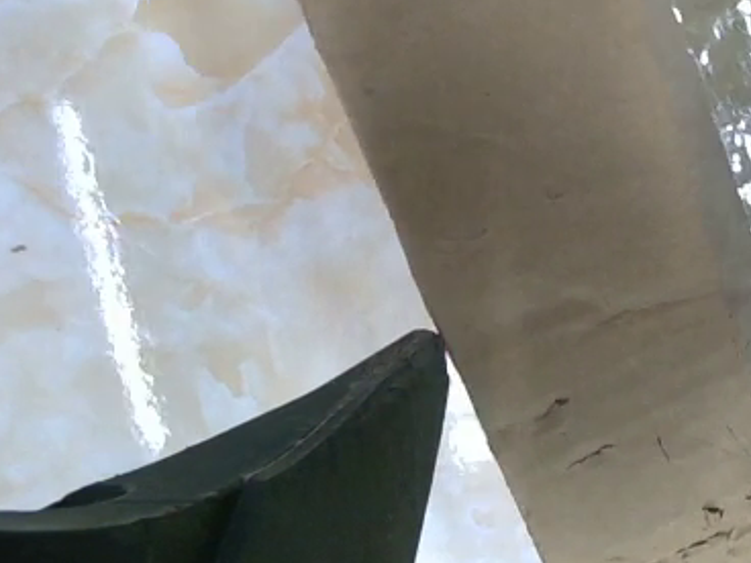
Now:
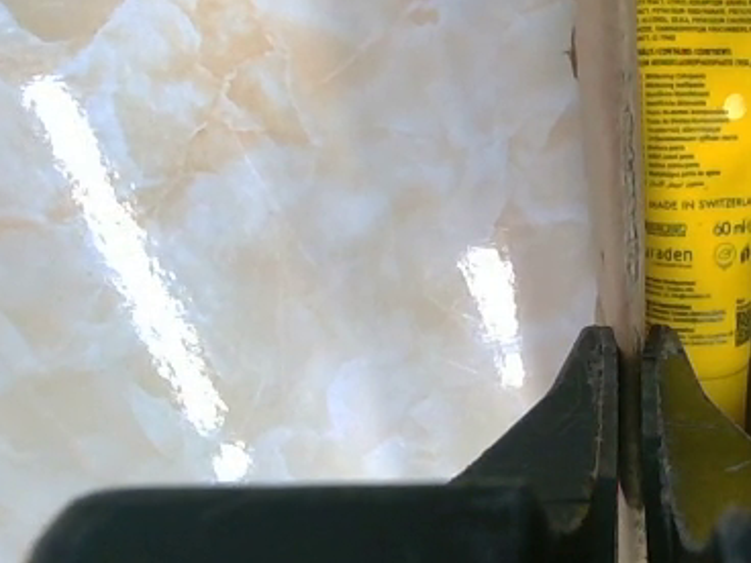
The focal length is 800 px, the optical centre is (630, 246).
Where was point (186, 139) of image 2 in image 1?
[294, 170]
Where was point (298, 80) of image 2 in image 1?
hidden
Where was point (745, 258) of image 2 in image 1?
moved
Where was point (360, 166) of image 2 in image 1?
hidden
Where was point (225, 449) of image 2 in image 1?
hidden
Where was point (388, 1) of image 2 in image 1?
hidden
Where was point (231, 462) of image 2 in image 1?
hidden
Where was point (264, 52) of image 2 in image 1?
hidden
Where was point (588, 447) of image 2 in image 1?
on the gripper
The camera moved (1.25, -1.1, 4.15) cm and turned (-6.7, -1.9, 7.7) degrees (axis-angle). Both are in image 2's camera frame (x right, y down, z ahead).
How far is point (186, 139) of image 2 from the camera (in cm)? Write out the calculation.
Same point in image 1: (294, 170)
Lens distortion: small
Corrected for the turn = (294, 170) rotated by (6.7, 1.9, -7.7) degrees = (307, 121)
Parallax in x = 307 - 186 = 121 px
Pixels from centre = 307 - 630 = -323 px
Depth = (focal length * move right - pixels from centre * move ahead) / parallax = (800 * 1.25 - (-323) * 4.15) / 121 = (1000 - (-1340.45)) / 121 = 2340.45 / 121 = 19.3 cm
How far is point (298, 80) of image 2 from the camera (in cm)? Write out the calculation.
Same point in image 1: hidden, so can't triangulate
Estimated depth ≈ 19.4 cm
